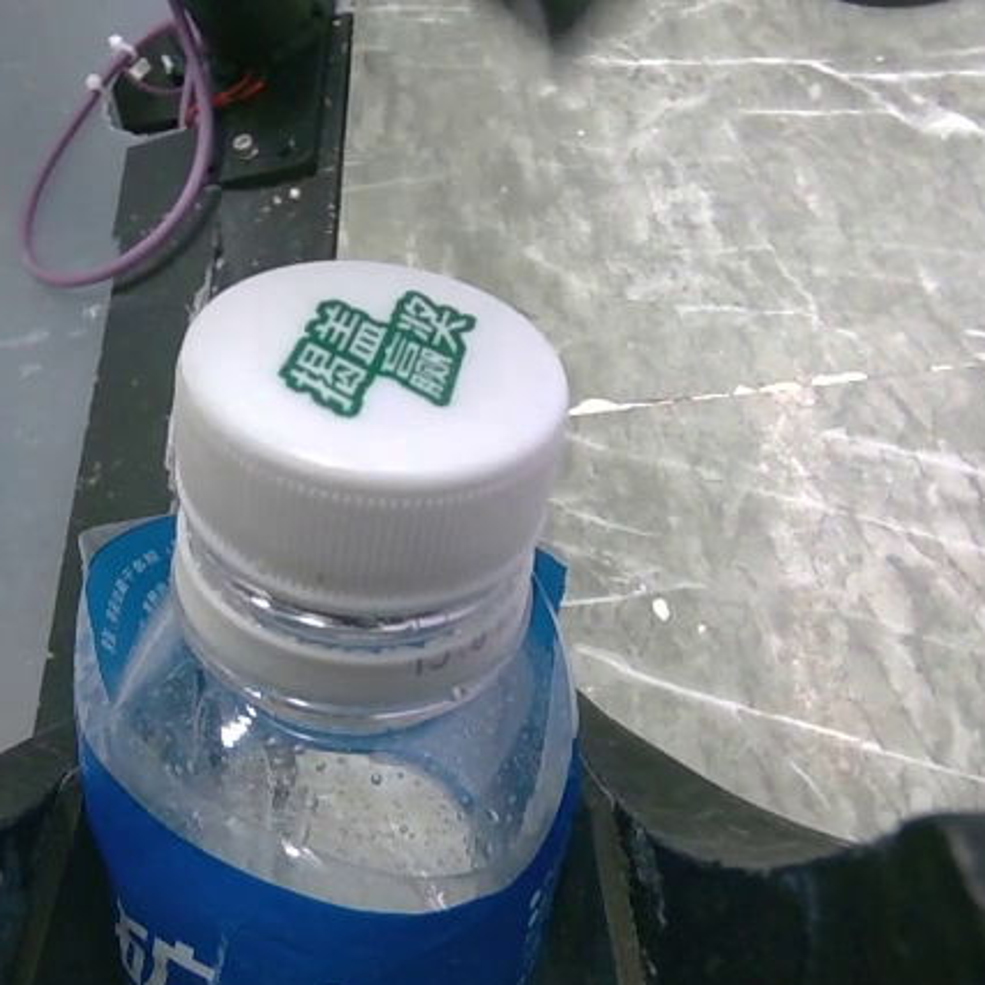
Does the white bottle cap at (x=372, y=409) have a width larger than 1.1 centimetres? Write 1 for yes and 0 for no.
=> 1
